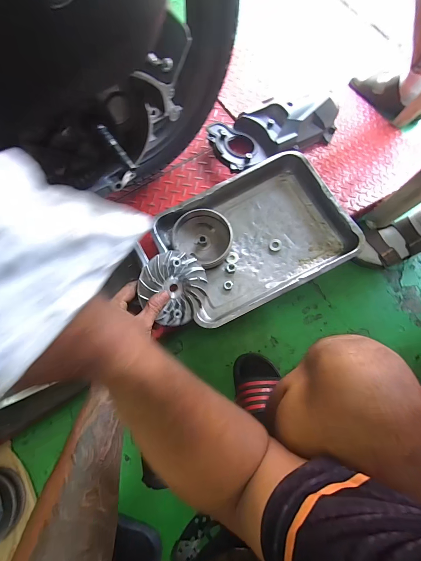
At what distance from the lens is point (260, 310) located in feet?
2.31

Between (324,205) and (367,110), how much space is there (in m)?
0.56

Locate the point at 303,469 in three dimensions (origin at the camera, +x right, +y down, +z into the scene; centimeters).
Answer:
(8.0, 16.3, 22.7)

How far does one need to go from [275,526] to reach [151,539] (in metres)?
0.56

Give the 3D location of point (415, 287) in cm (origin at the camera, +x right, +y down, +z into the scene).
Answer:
(55.1, 2.0, 70.7)

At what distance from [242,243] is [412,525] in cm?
51.2

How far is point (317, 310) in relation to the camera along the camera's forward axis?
706 mm

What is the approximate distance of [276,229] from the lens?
618 millimetres

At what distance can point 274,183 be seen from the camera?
2.081 ft

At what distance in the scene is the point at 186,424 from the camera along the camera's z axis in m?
0.20

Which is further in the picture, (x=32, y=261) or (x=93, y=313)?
(x=93, y=313)

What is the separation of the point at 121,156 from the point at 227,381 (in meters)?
0.55

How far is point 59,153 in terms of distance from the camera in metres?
0.41

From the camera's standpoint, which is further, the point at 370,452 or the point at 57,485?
the point at 57,485

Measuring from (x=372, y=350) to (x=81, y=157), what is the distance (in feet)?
1.60

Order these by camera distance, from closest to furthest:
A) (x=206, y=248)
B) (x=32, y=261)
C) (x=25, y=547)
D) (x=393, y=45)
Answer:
(x=32, y=261) < (x=25, y=547) < (x=206, y=248) < (x=393, y=45)

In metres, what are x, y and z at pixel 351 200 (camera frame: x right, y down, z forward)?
(0.362, -0.205, 0.676)

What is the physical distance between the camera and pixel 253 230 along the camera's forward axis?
2.040ft

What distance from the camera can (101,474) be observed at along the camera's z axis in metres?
0.28

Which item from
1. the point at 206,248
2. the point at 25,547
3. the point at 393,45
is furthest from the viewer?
the point at 393,45

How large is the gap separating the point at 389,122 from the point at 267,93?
0.42 m

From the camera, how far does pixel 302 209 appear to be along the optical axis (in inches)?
24.21

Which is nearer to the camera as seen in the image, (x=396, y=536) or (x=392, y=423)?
(x=396, y=536)
